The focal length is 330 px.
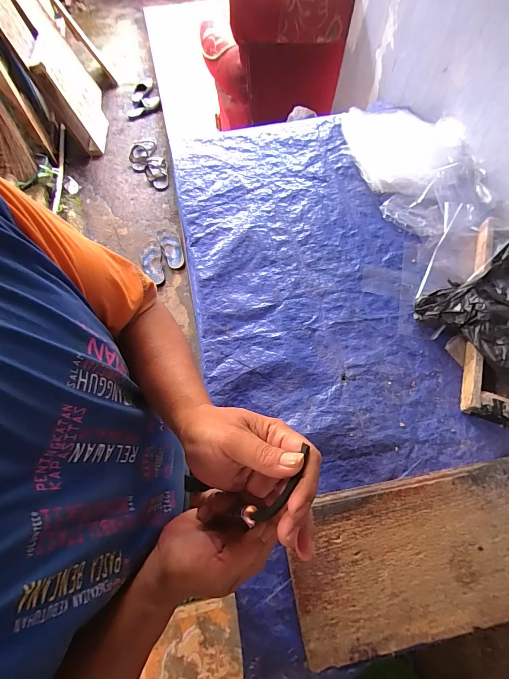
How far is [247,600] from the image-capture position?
1.427ft

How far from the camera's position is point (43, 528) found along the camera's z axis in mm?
223

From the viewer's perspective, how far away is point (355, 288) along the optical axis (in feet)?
2.166

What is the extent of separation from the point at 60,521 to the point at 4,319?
14.5 centimetres

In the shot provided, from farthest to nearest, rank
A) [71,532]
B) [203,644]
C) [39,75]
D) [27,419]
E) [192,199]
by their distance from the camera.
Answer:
[39,75], [203,644], [192,199], [71,532], [27,419]

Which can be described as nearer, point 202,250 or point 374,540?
point 374,540

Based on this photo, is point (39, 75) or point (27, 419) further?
point (39, 75)

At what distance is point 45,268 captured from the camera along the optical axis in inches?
10.09

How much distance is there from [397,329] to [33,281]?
574 mm

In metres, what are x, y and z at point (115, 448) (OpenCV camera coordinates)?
(-0.128, 0.100, 0.308)

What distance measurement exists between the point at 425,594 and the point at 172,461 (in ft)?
1.207

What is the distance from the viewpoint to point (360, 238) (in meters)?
0.714

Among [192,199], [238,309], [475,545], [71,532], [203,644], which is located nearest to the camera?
[71,532]

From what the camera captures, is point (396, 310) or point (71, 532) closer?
point (71, 532)

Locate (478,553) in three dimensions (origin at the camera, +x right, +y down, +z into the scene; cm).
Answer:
(30.2, 28.9, 45.2)

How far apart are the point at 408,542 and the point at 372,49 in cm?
145.7

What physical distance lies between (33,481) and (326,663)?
1.360 ft

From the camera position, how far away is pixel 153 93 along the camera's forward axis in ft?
7.324

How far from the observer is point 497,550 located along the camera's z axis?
45.4 cm

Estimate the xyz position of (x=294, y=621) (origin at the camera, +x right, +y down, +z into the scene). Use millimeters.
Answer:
(51, 365, 433)

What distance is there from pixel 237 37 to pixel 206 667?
2139 mm

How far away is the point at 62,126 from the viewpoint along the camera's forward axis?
183.2 centimetres

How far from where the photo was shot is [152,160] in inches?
77.91
